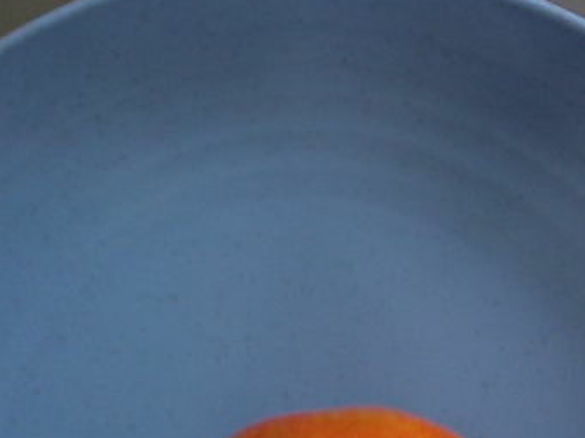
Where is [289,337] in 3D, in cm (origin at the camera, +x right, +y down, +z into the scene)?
(-0.1, 2.6, 17.8)

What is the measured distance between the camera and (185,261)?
7.09 inches

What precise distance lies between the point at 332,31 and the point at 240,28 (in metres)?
0.02

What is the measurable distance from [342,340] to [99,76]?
0.08 metres

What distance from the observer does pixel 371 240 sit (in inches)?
7.08

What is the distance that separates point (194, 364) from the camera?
0.587 feet

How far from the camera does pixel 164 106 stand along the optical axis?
6.69 inches

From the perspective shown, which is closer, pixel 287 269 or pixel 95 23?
pixel 95 23

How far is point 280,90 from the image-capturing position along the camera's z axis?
0.562 ft

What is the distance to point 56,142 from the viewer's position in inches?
6.56

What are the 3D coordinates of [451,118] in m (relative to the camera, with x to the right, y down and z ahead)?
(0.034, -0.022, 0.172)

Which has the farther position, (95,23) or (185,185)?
(185,185)

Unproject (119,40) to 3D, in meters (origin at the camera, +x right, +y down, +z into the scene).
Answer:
(-0.035, -0.036, 0.160)

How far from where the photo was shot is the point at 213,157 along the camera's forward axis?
0.18 m

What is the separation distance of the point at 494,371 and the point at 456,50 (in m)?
0.07

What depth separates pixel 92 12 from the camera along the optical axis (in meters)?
0.16

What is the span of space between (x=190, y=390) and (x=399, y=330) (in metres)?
0.05

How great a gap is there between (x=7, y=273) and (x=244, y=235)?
0.170ft

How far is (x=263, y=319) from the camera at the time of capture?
0.587 feet

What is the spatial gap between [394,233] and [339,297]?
1.9cm
